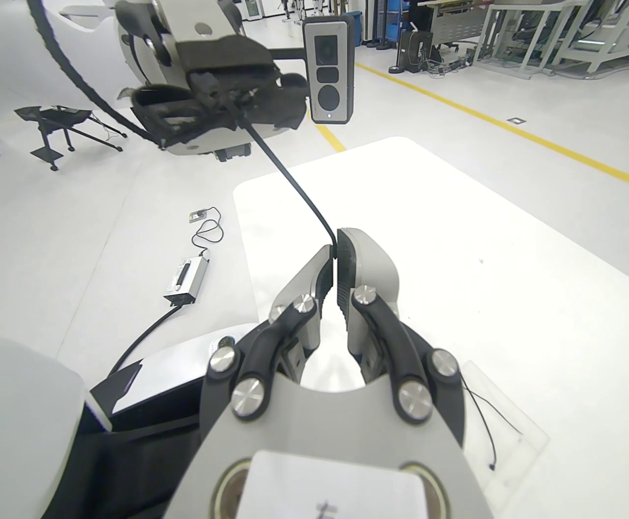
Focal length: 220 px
<question>depth of pixel [129, 269]</question>
<answer>1.38 m.</answer>
<question>Is pixel [453, 111] less than 4.4 m away from where the picture was taken? Yes or no?</question>
<answer>Yes.</answer>
<question>Depth reading at pixel [199, 40]?</question>
<answer>0.07 m.</answer>
<question>how much further is pixel [379, 25] than pixel [361, 209] from the cam</question>
<answer>3.51 m.</answer>
<question>Pixel [233, 169]: more than 1.2 m from the lens or not? Yes or no?</question>
<answer>Yes.</answer>
